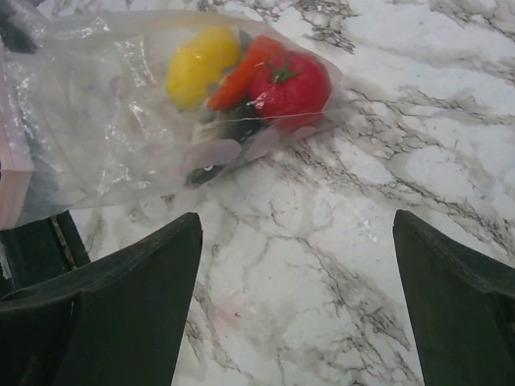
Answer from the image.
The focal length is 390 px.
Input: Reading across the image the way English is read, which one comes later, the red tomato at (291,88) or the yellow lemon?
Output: The red tomato
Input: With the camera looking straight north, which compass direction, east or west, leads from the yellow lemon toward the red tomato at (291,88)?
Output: East
